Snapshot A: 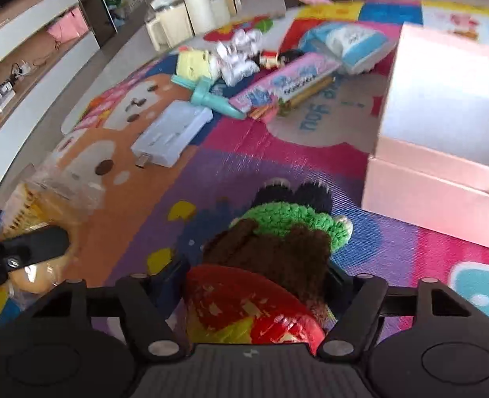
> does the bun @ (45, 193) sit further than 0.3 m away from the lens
no
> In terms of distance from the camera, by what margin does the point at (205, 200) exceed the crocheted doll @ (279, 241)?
Estimated 0.106 m.
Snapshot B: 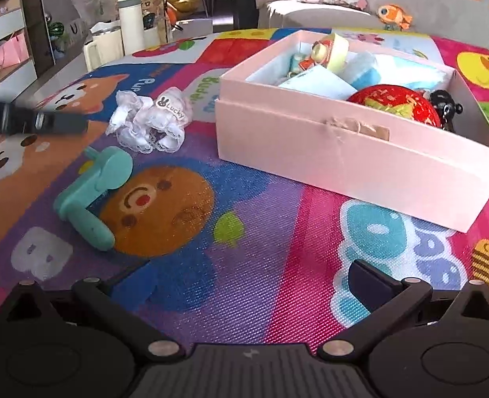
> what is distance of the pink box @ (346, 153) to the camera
Looks like 0.173 m.
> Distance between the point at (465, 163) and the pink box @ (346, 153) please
Close to 0.076 m.
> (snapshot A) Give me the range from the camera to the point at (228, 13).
Around 0.751 m.
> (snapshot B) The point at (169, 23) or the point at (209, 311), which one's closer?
The point at (209, 311), I think.
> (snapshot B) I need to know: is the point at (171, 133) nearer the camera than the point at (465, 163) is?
no
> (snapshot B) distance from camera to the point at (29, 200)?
Roughly 0.196 m from the viewpoint.
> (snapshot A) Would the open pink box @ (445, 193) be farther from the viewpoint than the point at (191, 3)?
no
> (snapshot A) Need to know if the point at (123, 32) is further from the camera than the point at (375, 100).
yes
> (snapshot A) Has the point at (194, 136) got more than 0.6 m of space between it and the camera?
no
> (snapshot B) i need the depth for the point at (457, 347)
I'd say 0.046 m.
